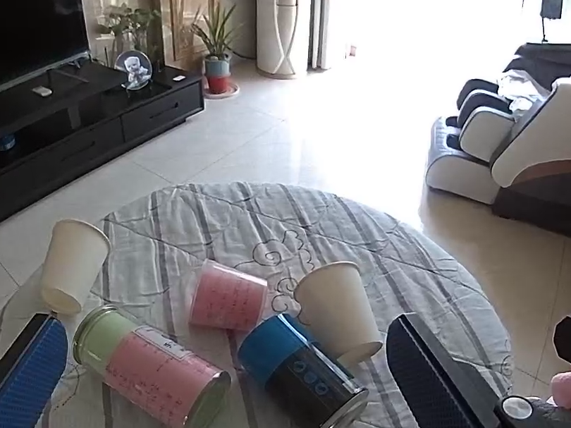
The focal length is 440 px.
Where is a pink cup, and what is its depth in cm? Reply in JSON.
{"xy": [231, 298], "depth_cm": 40.3}
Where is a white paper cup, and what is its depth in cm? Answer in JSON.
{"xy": [78, 247], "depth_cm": 45.0}
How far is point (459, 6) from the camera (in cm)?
234.7
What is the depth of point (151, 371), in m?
0.33
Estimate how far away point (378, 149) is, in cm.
205.3
